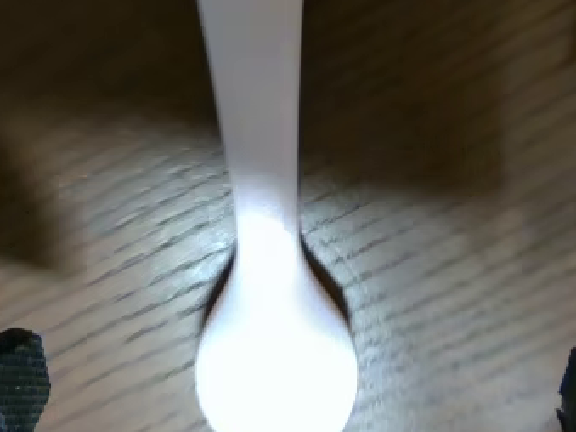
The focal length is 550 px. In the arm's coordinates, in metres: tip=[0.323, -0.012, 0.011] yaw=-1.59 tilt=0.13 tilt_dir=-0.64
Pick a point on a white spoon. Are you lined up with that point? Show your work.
White spoon: at (276, 366)
Going straight down, the gripper lands at: (291, 317)
Error right in the image ≈ -0.003 m
Error up in the image ≈ -0.012 m
Image right, in the arm's axes = (cos(yaw), sin(yaw)) = (cos(-1.59), sin(-1.59)) = (-0.019, -1.000)
Image up, in the arm's axes = (-sin(yaw), cos(yaw)) = (1.000, -0.019)
Move = error right × image right + error up × image up = -0.003 × (-0.019, -1.000) + (-0.012) × (1.000, -0.019) = (-0.012, 0.003) m
New position = tip + move = (0.323, -0.012) + (-0.012, 0.003) = (0.311, -0.009) m
Length of the move = √((-0.012)² + 0.003²) = 0.012 m
Lined up (within 0.02 m)? 0.012 < 0.02, so yes
